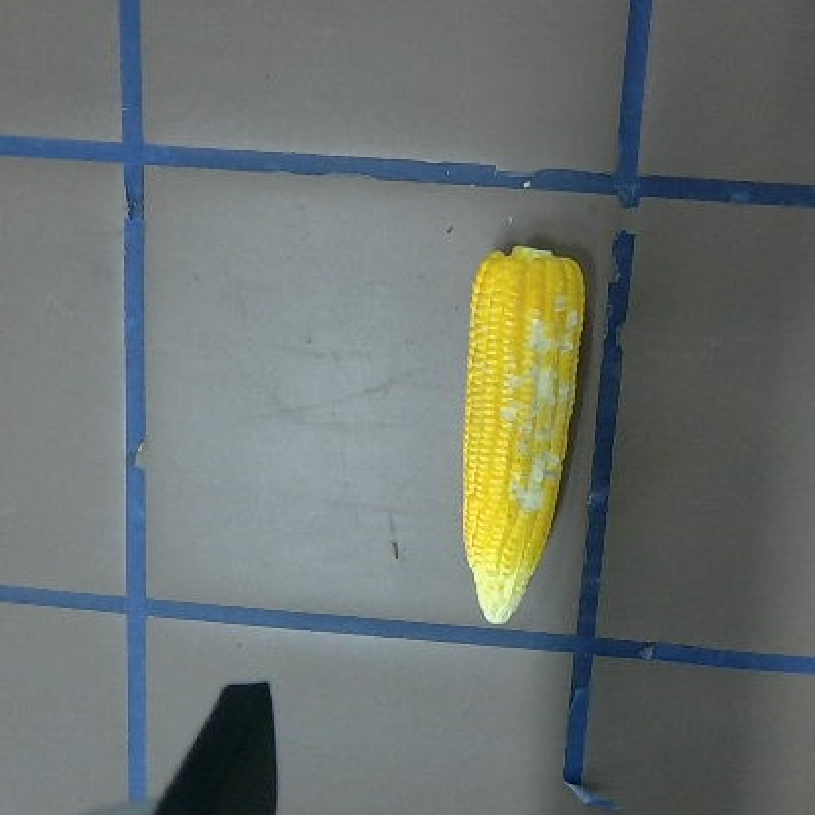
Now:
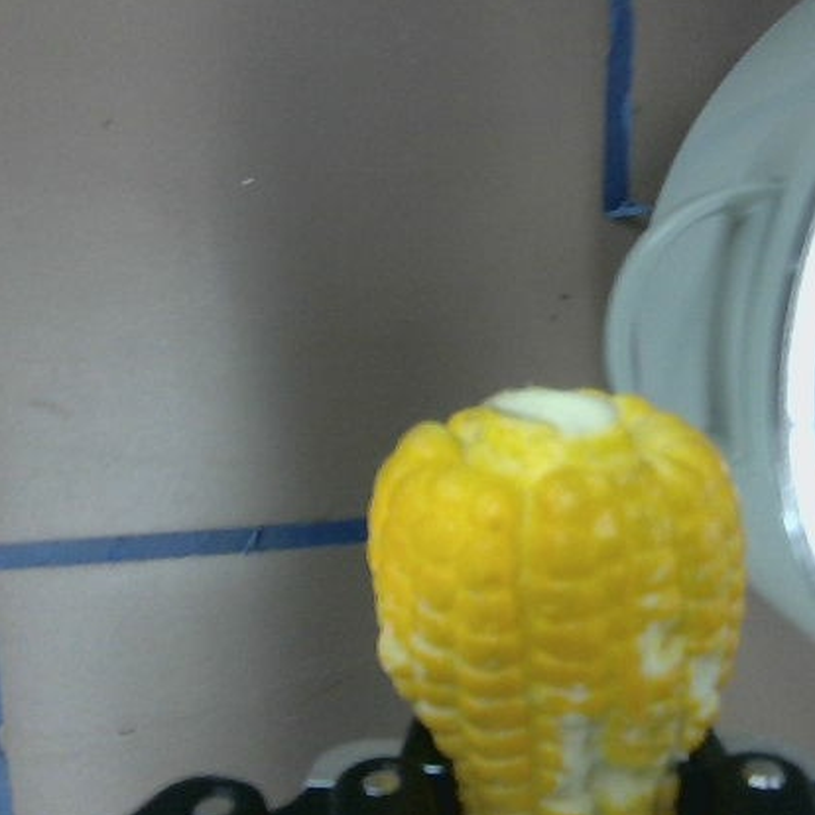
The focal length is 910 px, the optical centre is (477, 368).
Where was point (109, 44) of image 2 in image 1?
out of view
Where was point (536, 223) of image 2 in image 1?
out of view
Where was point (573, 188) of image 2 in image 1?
out of view
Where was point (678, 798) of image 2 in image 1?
on the gripper
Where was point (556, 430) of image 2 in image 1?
moved
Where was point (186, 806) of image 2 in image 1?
on the gripper
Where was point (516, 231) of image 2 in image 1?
out of view
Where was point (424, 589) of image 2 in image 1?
moved
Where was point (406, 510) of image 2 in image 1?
moved
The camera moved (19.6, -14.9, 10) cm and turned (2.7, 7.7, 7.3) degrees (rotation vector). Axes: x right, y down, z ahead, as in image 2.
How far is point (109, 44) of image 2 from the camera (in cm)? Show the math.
Match in image 1: out of view, so can't triangulate
Depth ≈ 31.8 cm
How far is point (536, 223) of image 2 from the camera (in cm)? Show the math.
Match in image 1: out of view, so can't triangulate
Depth ≈ 34.6 cm
